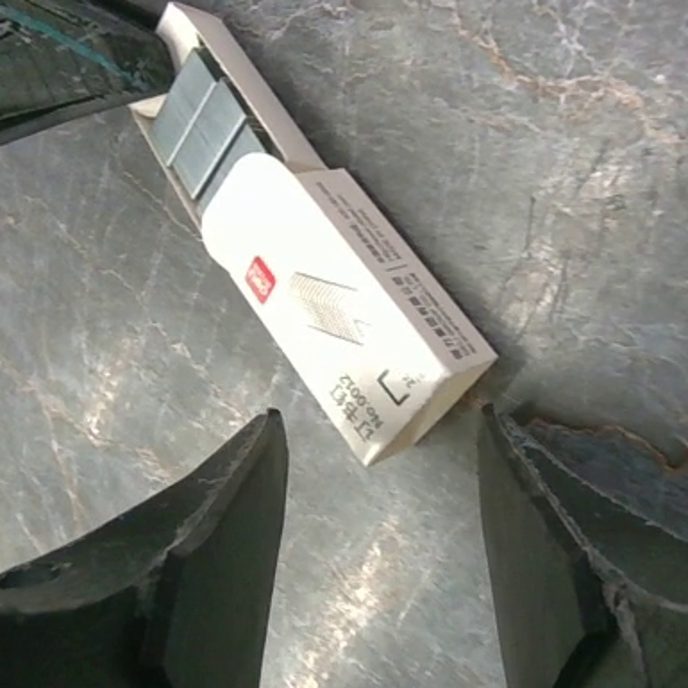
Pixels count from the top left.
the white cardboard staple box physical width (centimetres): 3.4
